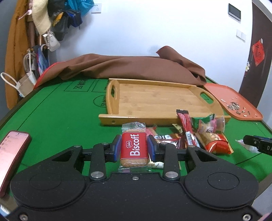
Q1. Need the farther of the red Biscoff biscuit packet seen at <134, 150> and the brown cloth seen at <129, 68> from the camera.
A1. brown cloth

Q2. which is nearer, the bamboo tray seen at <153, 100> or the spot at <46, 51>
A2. bamboo tray seen at <153, 100>

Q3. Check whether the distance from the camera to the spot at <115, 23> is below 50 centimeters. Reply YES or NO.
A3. NO

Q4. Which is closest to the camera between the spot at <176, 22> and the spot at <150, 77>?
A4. spot at <150, 77>

